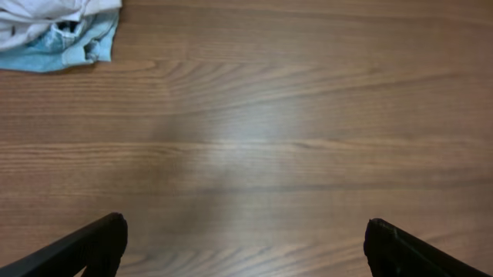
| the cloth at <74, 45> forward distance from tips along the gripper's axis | 26.8 cm |
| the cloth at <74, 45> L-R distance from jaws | 22.3 cm to the left |
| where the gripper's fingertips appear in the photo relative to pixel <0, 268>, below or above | above |
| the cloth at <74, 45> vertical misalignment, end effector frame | 4.1 cm up |
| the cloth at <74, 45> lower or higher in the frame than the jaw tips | higher |
